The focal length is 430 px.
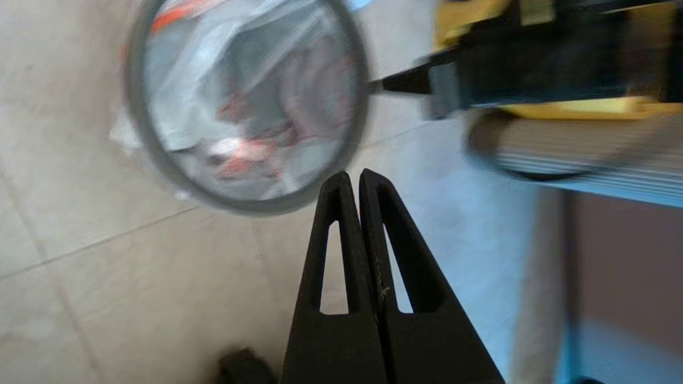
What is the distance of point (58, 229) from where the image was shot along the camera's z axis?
1.890 feet

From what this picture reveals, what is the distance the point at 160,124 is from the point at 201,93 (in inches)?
2.41

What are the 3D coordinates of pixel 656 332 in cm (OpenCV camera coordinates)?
(76.7, 34.4, 106.7)

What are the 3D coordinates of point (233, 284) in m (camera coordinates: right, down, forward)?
(-0.187, 0.158, 0.725)

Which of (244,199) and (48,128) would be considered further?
(48,128)

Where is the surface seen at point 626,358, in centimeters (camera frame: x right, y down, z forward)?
(75.4, 44.3, 115.6)

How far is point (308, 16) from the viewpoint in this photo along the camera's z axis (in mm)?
446

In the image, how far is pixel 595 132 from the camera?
736mm

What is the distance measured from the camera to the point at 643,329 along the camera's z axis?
1.094 metres

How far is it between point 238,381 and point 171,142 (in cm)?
42.4

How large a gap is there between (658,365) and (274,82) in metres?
1.180

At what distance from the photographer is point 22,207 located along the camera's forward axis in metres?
0.550

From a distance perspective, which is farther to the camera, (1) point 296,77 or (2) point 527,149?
(2) point 527,149

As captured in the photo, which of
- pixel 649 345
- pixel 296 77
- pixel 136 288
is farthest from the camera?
pixel 649 345

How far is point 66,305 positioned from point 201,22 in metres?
0.475

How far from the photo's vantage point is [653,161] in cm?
66.0

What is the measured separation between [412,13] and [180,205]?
0.552m

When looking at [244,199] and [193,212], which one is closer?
[244,199]

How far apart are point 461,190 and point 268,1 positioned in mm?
701

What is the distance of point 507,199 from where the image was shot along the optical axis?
106.8cm

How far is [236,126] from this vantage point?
19.98 inches

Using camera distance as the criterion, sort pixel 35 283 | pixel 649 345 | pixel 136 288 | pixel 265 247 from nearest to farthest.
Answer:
pixel 35 283 → pixel 136 288 → pixel 265 247 → pixel 649 345

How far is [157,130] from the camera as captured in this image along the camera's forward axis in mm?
371
